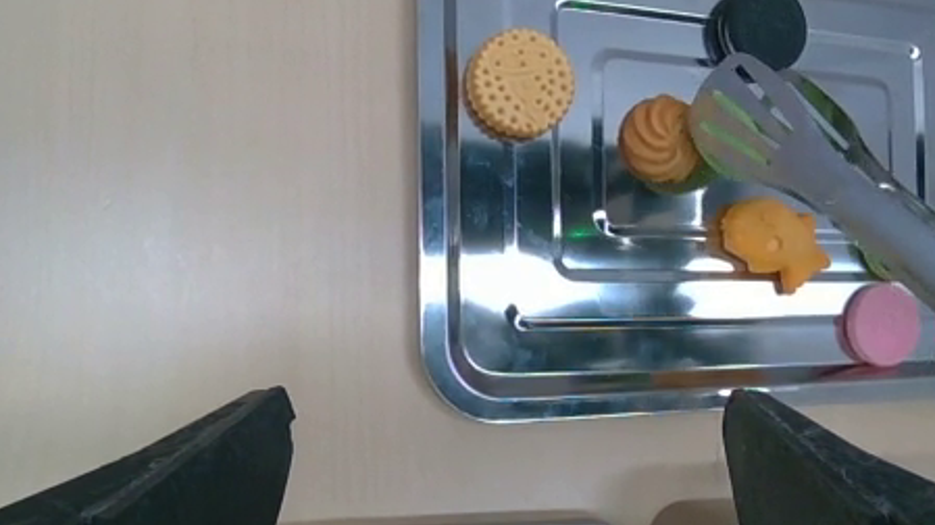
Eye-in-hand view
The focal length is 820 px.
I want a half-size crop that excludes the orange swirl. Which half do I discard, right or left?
Right

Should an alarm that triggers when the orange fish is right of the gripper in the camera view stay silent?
No

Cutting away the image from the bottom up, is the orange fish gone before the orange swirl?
Yes

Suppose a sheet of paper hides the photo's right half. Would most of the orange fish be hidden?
Yes

